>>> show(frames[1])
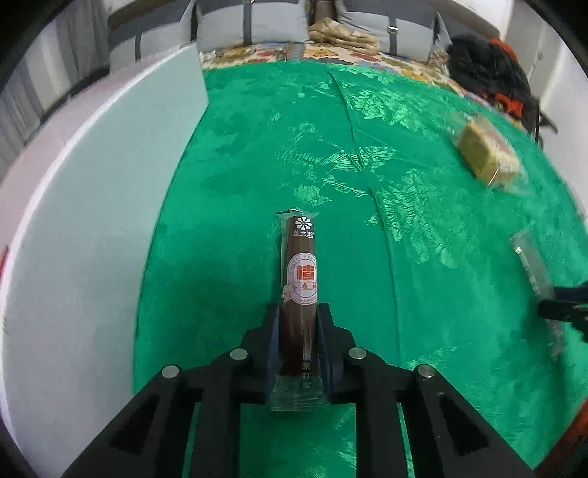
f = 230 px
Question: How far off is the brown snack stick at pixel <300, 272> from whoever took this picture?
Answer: 12.7 centimetres.

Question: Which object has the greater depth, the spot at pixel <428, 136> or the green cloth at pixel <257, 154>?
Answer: The spot at pixel <428, 136>.

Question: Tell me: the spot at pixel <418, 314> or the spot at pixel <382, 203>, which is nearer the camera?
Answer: The spot at pixel <418, 314>.

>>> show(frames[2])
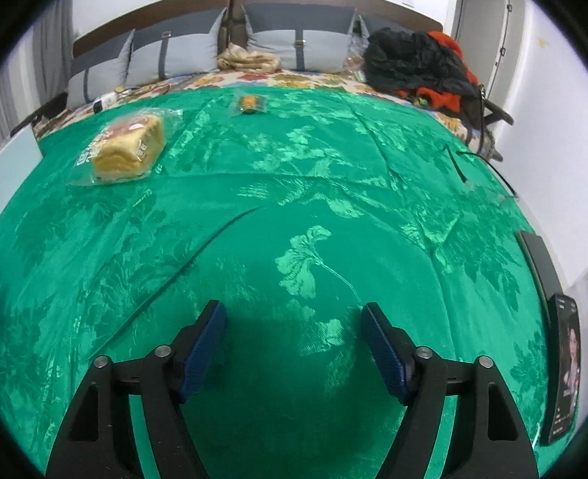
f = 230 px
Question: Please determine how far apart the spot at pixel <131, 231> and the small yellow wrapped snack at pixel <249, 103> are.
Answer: 25.1 centimetres.

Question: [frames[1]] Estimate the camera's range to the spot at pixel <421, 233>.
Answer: 15.4 centimetres.

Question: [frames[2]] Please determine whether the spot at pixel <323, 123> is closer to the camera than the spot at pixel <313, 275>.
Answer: No.

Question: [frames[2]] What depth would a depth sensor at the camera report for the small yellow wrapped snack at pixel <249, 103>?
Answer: 29.6 centimetres.

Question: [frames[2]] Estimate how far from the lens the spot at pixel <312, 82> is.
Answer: 76.6 centimetres.

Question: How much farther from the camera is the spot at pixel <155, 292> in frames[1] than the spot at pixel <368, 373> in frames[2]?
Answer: 2.6 centimetres.

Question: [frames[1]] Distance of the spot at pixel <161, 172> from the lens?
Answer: 15.4 centimetres.

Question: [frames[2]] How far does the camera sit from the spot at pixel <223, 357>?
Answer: 10.5 centimetres.

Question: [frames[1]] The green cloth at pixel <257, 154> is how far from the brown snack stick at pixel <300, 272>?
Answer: 12.3 centimetres.

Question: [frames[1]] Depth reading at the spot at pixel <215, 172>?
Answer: 17.9 centimetres.

